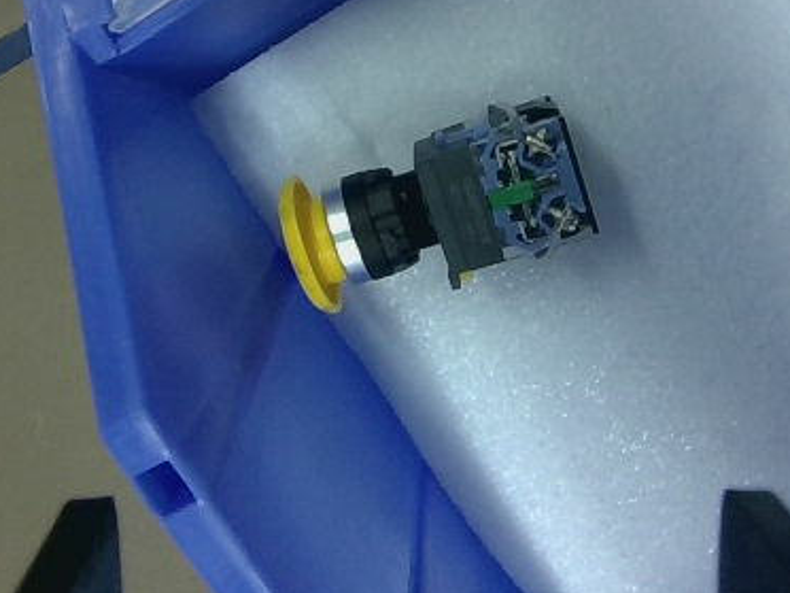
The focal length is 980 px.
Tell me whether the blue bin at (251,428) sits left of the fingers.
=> Yes
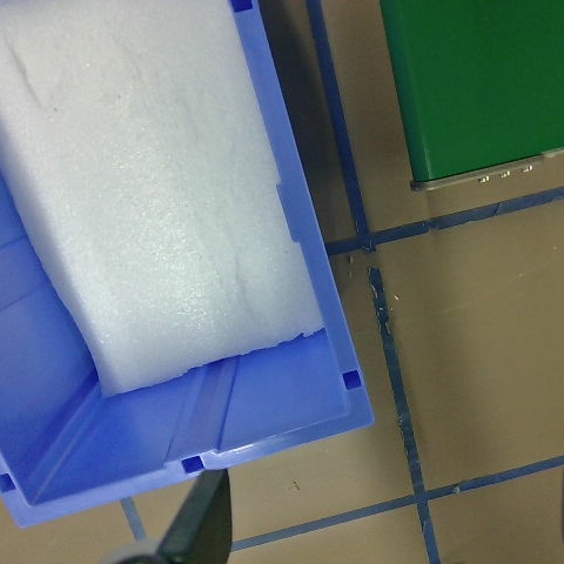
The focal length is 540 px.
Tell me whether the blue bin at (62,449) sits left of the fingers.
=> Yes
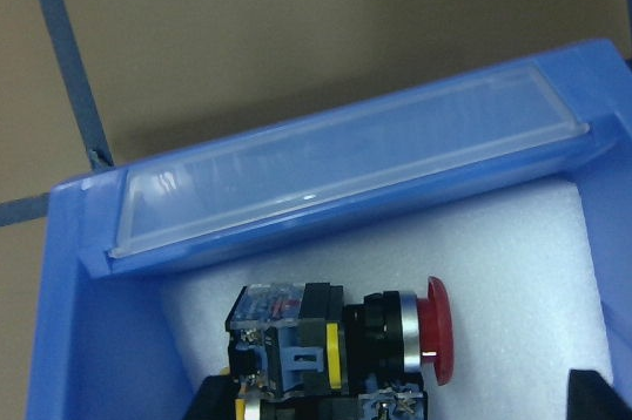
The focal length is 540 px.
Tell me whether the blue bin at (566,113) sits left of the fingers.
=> No
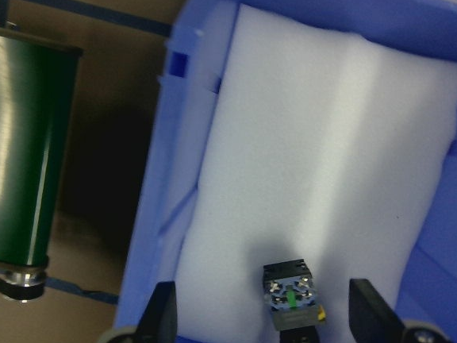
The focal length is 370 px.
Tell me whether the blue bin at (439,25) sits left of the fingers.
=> No
